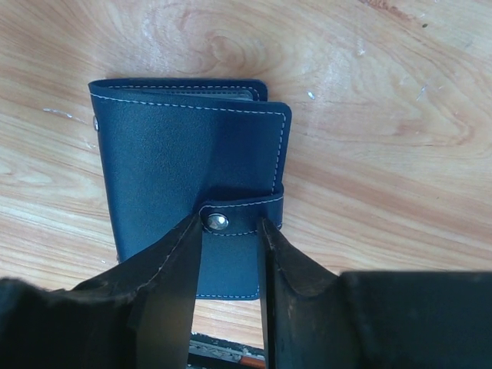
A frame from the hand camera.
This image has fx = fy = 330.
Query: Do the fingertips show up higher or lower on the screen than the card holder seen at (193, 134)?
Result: lower
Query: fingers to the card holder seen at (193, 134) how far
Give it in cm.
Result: 4.3 centimeters
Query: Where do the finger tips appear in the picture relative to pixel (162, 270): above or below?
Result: above
